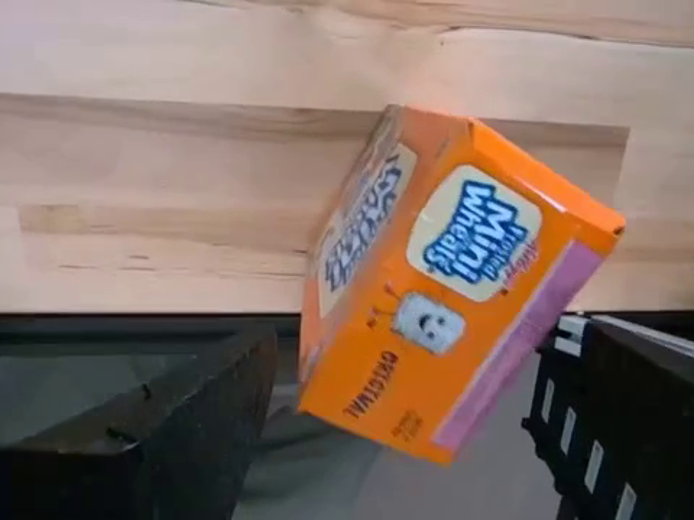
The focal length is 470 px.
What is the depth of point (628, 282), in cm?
24.7
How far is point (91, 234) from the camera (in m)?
0.20
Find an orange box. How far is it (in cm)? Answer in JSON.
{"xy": [463, 243], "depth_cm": 9.2}
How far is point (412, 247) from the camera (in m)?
0.09
